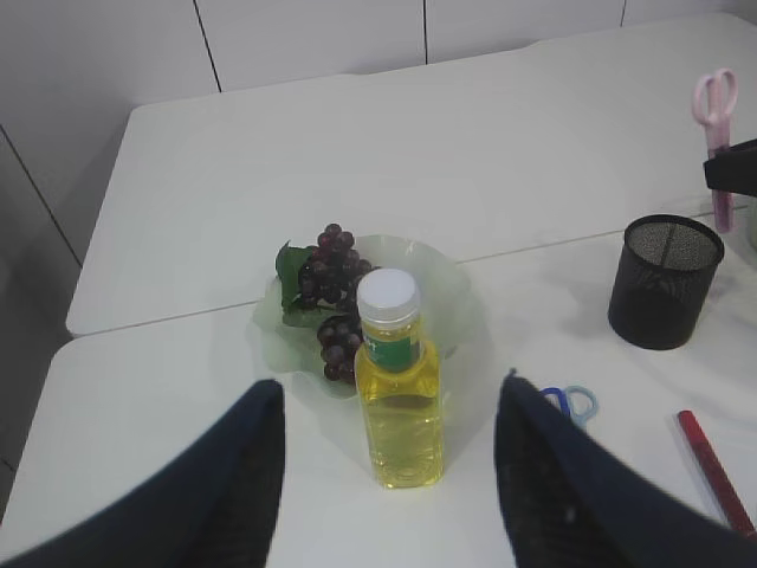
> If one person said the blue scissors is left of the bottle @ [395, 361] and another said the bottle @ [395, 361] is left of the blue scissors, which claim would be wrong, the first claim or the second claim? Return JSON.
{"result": "the first claim"}
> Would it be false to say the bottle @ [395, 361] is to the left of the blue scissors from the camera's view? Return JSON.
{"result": "no"}
